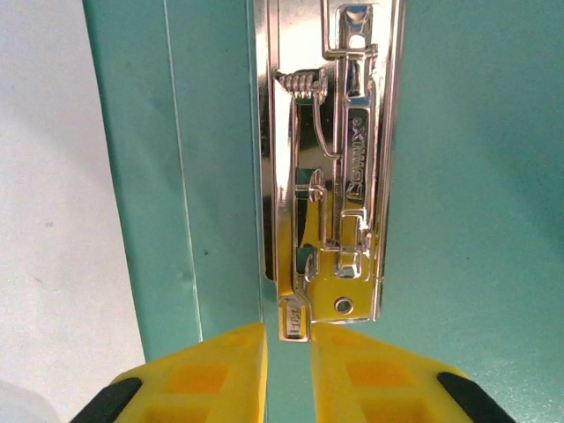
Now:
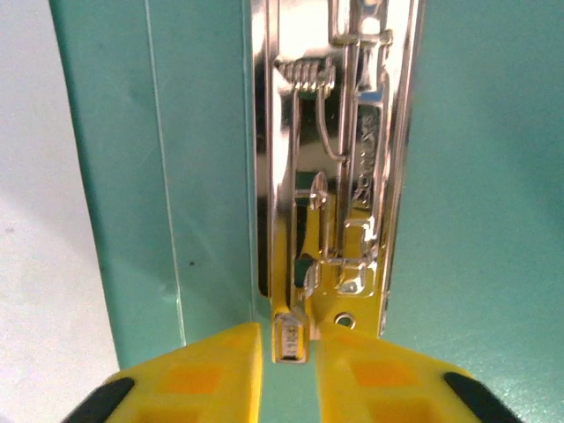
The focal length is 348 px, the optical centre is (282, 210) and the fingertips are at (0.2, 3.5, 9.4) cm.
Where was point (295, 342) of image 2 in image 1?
[298, 321]
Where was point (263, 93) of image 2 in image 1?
[266, 101]
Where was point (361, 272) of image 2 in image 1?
[357, 259]
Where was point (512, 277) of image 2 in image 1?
[497, 263]
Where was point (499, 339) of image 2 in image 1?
[489, 321]
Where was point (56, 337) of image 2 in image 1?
[87, 321]
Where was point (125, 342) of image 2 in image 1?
[148, 323]
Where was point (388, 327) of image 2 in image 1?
[383, 310]
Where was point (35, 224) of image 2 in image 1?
[71, 219]
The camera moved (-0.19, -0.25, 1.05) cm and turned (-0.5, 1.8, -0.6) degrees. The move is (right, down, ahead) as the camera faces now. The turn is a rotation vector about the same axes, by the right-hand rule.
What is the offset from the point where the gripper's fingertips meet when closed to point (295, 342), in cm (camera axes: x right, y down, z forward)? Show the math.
Match in image 1: (298, 321)
Lens distortion: small
Without the rotation = (298, 321) rotated by (0.5, -1.8, 0.6) degrees = (286, 318)
Disparity in y = 318 - 342 = -24 px
Pixels from centre = 318 - 210 = 108 px
Depth = (focal length × move down - pixels from centre × move ahead) / disparity = (348 × (-0.25) - 108 × 1.05) / (-24) = (-87 - 113.4) / (-24) = -200.4 / (-24) = 8.3 cm
Right of the camera = (x - centre x) × depth / focal length = (295 - 282) × 8.3 / 348 = 0.3 cm
Down from the camera = (y - centre y) × depth / focal length = (342 - 210) × 8.3 / 348 = 3.1 cm
Offset = (right, down, depth) - fingertips = (0.3, 3.1, 8.3) - (0.2, 3.5, 9.4) = (0.1, -0.4, -1.1) cm
Would the fingertips close on that exact spot? yes
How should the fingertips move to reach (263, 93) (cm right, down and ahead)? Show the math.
Match in image 1: (266, 101)
Lens distortion: small
Without the rotation = (266, 101) rotated by (0.5, -1.8, 0.6) degrees = (256, 97)
Disparity in x = 256 - 263 = -7 px, too small to triangulate
Depth by eye ≈ 7.4 cm
Right of the camera = (x - centre x) × depth / focal length = (263 - 282) × 7.4 / 348 = -0.4 cm
Down from the camera = (y - centre y) × depth / focal length = (93 - 210) × 7.4 / 348 = -2.5 cm
Offset = (right, down, depth) - fingertips = (-0.4, -2.5, 7.4) - (0.2, 3.5, 9.4) = (-0.6, -6.0, -2.0) cm
Would the fingertips close on that exact spot? no
